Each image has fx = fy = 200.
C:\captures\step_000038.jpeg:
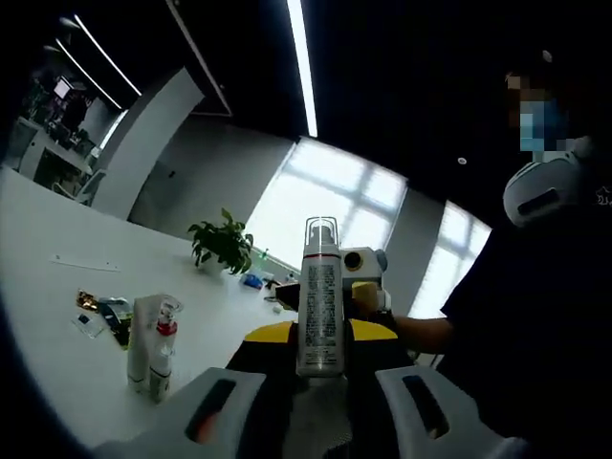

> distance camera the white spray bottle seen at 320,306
11 cm.
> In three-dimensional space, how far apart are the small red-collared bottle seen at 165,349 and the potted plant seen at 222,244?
85 cm.
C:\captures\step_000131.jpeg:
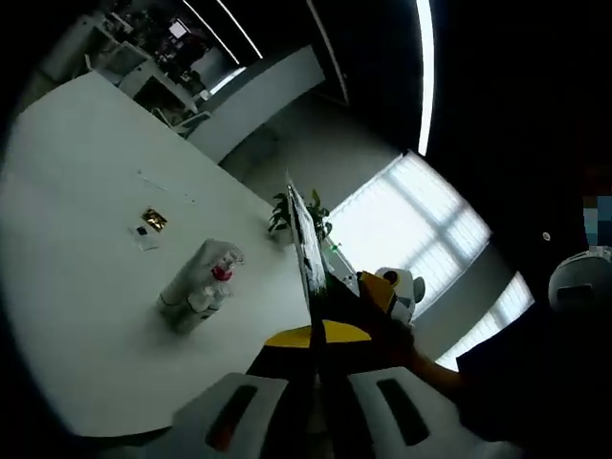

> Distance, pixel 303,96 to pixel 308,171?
213 cm.
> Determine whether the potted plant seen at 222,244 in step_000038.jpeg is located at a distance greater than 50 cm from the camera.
Yes.
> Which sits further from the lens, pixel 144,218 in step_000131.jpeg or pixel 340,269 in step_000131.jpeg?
Pixel 340,269 in step_000131.jpeg.
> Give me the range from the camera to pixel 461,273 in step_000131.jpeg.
193 cm.
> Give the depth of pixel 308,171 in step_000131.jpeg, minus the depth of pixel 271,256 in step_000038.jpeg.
49 cm.
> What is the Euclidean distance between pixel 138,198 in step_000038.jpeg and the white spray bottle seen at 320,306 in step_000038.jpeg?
436 cm.
